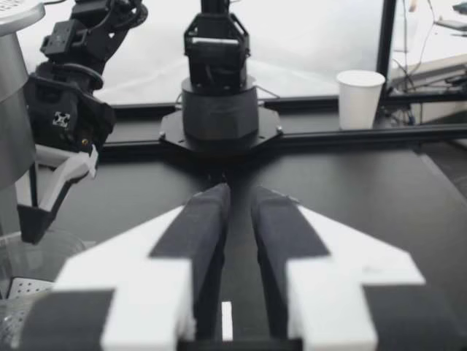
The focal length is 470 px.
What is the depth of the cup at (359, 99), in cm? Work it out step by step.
Real span ≈ 6.1 cm
Endpoints: (339, 100), (379, 99)
Span in pixels = √((379 − 339)² + (100 − 99)²) = 40 px
Distance from the camera = focal length × real span / span in pixels = 470 × 6.1 / 40 = 71.7 cm
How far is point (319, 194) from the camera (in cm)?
60.1
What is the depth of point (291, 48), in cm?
95.1
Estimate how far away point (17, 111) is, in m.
0.264
